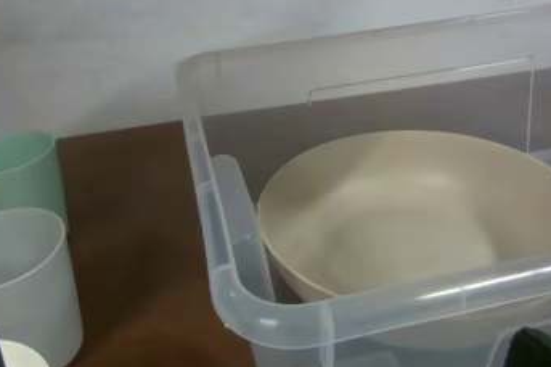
Operator: Along the direction of approach, how far does the white bowl seen at (394, 208) lie ahead of the tips? Roughly is fine. Reply in plain English.
Robot: Moving straight along its axis, the tool tip reaches the level of the white bowl seen at (394, 208) after 275 mm.
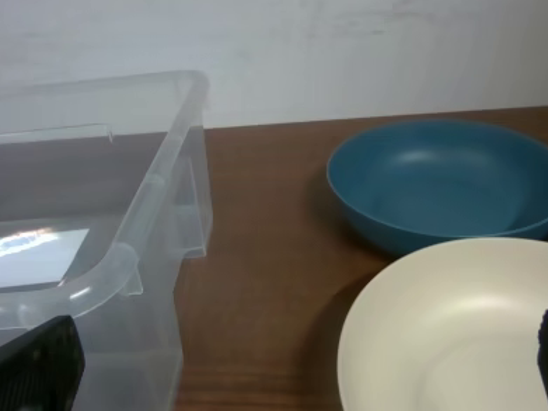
Operator: Along the direction of approach, how far does the white bowl seen at (437, 369) lie ahead of the tips? Roughly is fine. Reply in plain English.
Robot: Moving straight along its axis, the tool tip reaches the level of the white bowl seen at (437, 369) after 129 mm.
